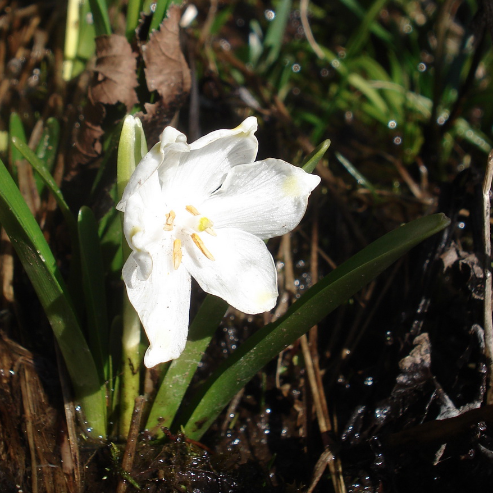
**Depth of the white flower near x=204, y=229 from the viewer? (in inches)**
3.6

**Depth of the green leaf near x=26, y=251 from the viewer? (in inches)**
3.7

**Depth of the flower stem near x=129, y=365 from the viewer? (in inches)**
4.2

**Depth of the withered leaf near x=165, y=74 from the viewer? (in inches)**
4.7

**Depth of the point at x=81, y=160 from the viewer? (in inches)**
5.1

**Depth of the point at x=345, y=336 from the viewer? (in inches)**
5.3

